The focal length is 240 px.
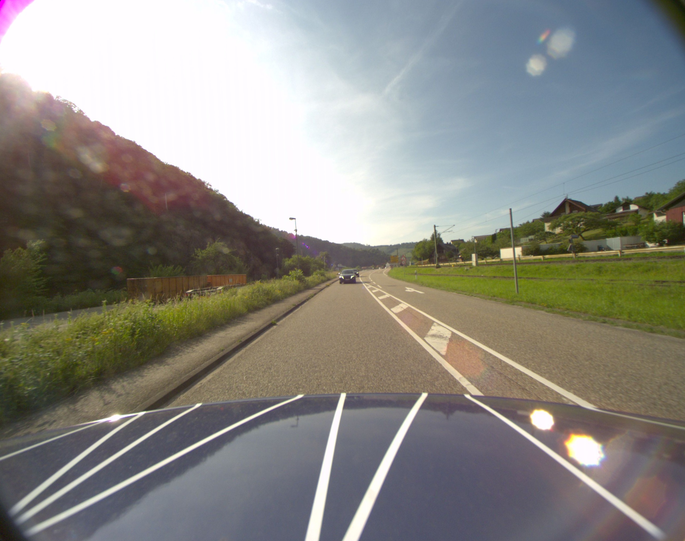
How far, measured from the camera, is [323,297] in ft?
50.0

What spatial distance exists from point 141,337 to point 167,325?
813 millimetres

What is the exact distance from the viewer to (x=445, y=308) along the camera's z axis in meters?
9.74

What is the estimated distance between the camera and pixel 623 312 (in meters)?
6.40

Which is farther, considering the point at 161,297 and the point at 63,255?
the point at 63,255

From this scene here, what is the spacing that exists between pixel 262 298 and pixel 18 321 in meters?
17.5

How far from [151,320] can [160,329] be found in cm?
29

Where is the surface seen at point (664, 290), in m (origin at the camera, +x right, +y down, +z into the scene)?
(10.38, 0.56, 7.78)

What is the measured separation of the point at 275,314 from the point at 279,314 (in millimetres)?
124

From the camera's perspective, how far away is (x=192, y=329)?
584cm

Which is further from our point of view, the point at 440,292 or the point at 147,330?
the point at 440,292

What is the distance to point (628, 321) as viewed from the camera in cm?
566

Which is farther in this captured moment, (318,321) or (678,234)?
(678,234)

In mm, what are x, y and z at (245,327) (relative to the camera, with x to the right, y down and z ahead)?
(-2909, 1616, 7113)

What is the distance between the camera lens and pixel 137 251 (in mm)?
73982

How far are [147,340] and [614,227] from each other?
2785 inches

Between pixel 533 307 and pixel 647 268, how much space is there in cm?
1059

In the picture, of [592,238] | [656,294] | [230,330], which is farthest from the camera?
[592,238]

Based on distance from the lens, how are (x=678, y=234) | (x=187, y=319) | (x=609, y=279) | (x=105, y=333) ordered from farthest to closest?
(x=678, y=234) → (x=609, y=279) → (x=187, y=319) → (x=105, y=333)

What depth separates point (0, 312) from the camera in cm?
1529

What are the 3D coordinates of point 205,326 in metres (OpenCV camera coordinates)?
(-3.76, 1.45, 6.55)

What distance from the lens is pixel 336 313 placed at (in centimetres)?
949

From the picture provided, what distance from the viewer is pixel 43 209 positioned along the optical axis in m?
69.3
